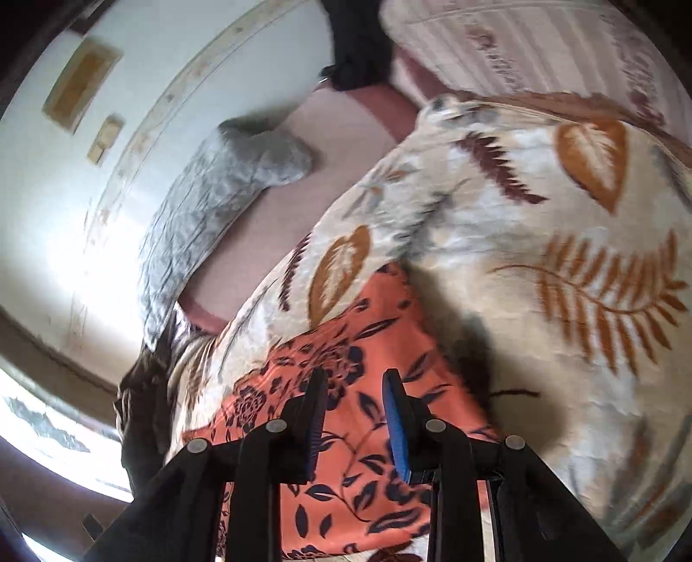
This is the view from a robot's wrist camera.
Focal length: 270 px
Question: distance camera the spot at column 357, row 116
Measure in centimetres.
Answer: about 46.4 cm

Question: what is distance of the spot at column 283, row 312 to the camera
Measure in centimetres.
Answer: about 43.4 cm

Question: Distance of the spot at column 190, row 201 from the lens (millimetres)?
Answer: about 457 mm

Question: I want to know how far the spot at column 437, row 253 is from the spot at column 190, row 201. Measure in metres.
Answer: about 0.500 m

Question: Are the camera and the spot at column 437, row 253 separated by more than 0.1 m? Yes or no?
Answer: yes

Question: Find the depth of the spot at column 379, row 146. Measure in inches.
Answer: about 19.5 in

